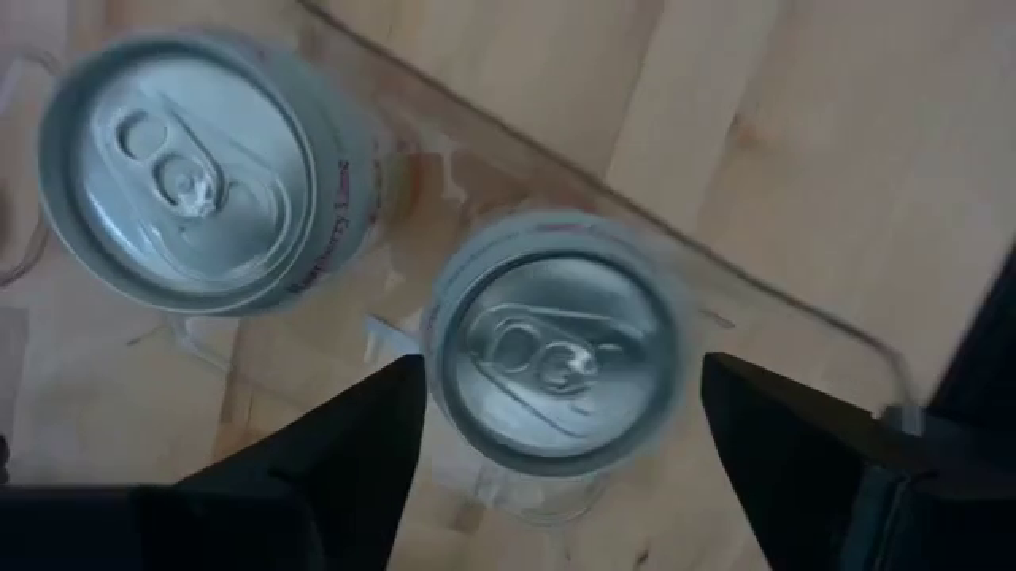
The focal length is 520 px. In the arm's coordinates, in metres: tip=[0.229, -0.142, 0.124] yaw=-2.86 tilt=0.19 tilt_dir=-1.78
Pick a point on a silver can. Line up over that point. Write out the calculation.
Silver can: at (554, 344)
Where the gripper would land: (553, 368)
Error right in the picture: about 0.000 m
Error up in the picture: about 0.005 m
Picture right, in the arm's axes = (cos(yaw), sin(yaw)) = (cos(-2.86), sin(-2.86)) = (-0.961, -0.278)
Picture up, in the arm's axes = (-sin(yaw), cos(yaw)) = (0.278, -0.961)
Move = error right * picture right + error up * picture up = 0.000 * (-0.961, -0.278) + 0.005 * (0.278, -0.961) = (0.001, -0.005) m
New position = tip + move = (0.229, -0.142) + (0.001, -0.005) = (0.230, -0.147) m
Length of the move = sqrt(0.001^2 + (-0.005)^2) = 0.005 m
Lined up already (within 0.02 m)? 0.005 < 0.02, so yes
